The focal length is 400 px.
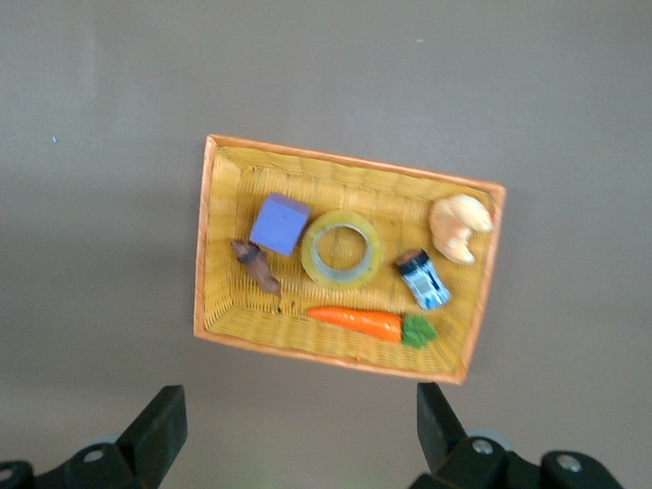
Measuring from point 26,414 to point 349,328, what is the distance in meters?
0.56

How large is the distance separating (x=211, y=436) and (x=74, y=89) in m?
0.58

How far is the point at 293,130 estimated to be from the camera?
0.56 m

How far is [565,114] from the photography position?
54.1 cm

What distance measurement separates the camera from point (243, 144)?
49.7 cm

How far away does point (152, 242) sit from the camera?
1.960 feet

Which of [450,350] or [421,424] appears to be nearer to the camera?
[421,424]

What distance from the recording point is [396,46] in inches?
21.05

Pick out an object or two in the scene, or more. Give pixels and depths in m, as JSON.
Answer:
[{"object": "tray", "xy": [351, 159], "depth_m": 0.497}]

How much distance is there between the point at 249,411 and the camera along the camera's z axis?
2.105ft

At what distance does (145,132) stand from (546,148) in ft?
1.88

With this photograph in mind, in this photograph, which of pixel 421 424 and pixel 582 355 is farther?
pixel 582 355

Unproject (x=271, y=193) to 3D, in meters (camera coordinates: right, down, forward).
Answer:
(-0.079, -0.074, 0.549)

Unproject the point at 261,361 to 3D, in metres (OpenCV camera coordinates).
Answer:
(-0.107, 0.183, 0.625)

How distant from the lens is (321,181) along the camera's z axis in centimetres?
56.3

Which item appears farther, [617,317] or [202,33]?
[617,317]

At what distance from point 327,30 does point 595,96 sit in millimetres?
378

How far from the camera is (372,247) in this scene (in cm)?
53.5
